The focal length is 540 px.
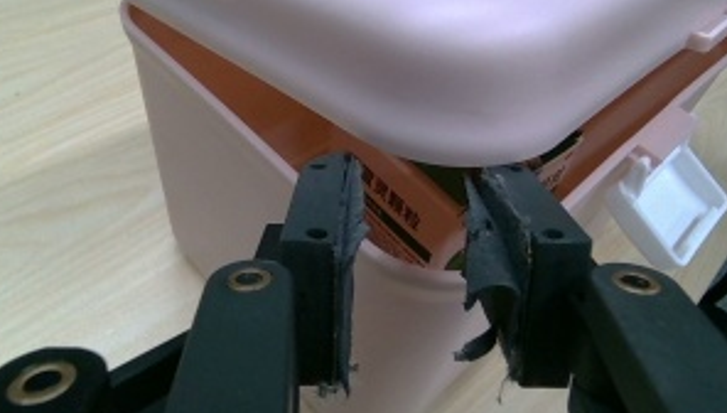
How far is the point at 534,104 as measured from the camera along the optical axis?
9.5cm

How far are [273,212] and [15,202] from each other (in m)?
0.193

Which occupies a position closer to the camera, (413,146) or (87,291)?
(413,146)

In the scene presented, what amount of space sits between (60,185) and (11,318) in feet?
0.257

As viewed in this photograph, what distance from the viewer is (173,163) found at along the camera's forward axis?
0.208 m

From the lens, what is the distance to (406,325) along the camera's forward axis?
13.3 centimetres

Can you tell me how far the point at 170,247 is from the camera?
0.267m

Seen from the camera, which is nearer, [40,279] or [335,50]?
[335,50]

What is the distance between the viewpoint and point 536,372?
81 millimetres

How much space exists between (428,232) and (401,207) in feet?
0.052

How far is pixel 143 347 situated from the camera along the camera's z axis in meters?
0.231

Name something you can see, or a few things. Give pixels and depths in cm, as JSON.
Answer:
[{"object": "printed packet", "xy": [404, 215], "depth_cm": 22.5}]

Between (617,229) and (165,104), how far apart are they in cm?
25.9

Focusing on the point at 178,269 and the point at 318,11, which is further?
the point at 178,269

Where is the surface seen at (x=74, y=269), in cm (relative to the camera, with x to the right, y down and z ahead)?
(-13.5, 2.9, 25.1)

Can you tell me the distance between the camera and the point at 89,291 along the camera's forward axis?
24.5 cm

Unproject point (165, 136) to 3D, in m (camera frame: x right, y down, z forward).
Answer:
(-0.074, -0.026, 0.199)

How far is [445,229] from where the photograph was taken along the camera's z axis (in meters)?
0.210
